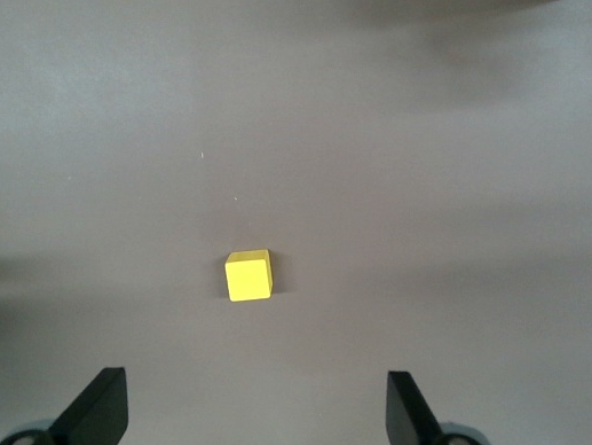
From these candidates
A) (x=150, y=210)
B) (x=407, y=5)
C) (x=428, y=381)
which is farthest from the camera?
(x=428, y=381)

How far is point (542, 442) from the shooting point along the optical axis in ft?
2.07

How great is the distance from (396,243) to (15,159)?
0.50 meters

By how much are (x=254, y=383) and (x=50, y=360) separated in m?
0.29

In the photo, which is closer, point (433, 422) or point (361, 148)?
point (433, 422)

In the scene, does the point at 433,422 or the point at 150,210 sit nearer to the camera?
the point at 433,422

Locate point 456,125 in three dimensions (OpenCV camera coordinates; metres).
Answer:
(0.195, -0.118, 0.540)

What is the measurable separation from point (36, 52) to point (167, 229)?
0.27 m

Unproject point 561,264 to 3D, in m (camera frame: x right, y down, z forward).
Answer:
(0.344, 0.054, 0.575)

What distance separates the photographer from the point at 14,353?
0.61 metres

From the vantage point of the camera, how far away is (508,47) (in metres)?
0.52

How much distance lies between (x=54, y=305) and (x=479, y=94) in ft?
2.02

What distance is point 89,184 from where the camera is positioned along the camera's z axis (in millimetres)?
560

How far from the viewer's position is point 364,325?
1.956ft

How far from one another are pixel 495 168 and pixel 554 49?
5.93 inches

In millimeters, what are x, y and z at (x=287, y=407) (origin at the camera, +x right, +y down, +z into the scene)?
(-11, 261, 624)

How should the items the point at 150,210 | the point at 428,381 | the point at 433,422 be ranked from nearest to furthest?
the point at 433,422 → the point at 150,210 → the point at 428,381

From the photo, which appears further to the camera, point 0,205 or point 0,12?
point 0,205

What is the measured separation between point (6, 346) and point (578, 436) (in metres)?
0.82

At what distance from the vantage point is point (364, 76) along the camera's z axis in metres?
0.53

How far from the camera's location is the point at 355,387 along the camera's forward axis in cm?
61.6

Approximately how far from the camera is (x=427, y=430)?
0.12 metres

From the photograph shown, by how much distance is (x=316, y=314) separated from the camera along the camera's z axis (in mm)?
594
